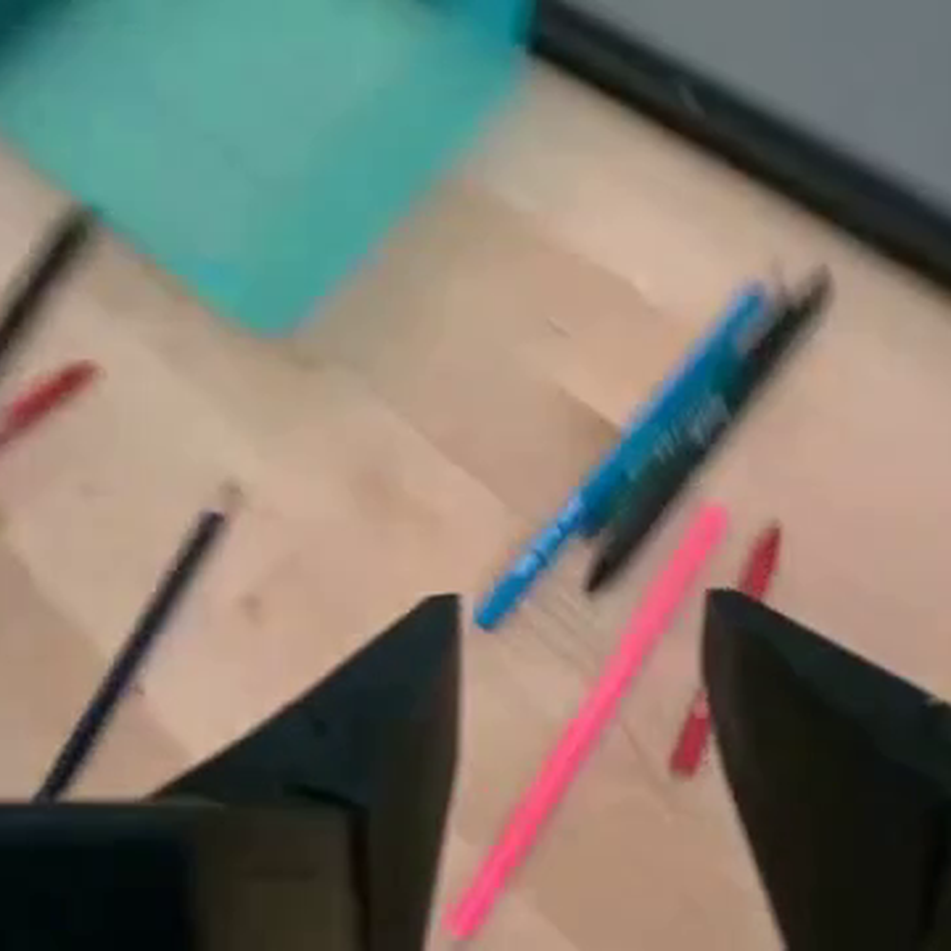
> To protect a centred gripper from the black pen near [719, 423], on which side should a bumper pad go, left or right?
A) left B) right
B) right
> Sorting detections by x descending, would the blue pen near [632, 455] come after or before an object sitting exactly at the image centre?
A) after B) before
B) before
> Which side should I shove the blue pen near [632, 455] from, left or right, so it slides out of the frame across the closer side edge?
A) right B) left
B) left
